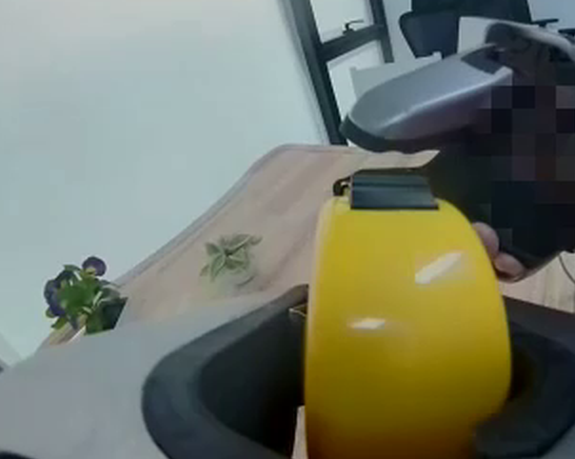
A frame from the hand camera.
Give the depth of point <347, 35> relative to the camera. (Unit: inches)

54

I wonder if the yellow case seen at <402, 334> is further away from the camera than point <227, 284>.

No

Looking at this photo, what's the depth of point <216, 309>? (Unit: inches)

18

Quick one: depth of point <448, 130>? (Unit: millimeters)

84

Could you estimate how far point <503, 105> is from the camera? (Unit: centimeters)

8

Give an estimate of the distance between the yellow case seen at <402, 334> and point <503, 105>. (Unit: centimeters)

10

